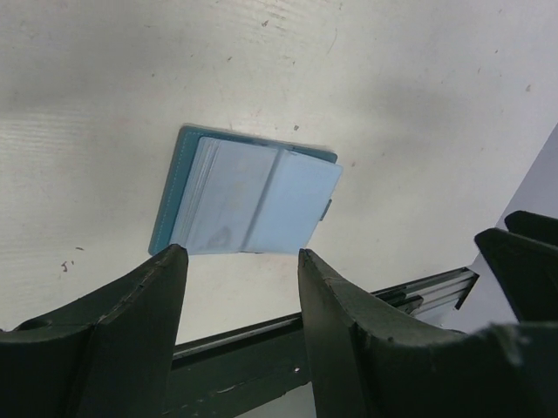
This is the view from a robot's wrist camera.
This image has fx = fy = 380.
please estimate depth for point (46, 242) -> 0.229 m
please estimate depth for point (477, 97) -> 0.460 m
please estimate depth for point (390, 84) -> 0.354 m
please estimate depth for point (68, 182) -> 0.220 m
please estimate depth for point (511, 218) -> 0.279 m
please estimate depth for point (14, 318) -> 0.240 m
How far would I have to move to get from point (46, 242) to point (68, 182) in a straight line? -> 0.044 m
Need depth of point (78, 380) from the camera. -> 0.059 m
